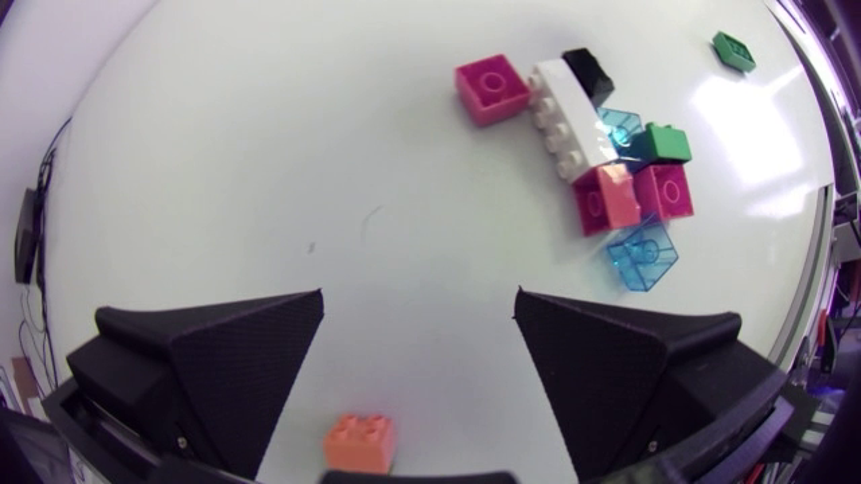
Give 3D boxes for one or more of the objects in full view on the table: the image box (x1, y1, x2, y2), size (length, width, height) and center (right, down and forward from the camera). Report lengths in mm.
1. pink toy brick: [572, 164, 640, 237]; [32, 24, 31]; [91, -20, 142] mm
2. white toy brick: [529, 59, 619, 183]; [63, 28, 31]; [73, -64, 147] mm
3. pink toy brick: [455, 55, 530, 126]; [37, 37, 23]; [35, -82, 156] mm

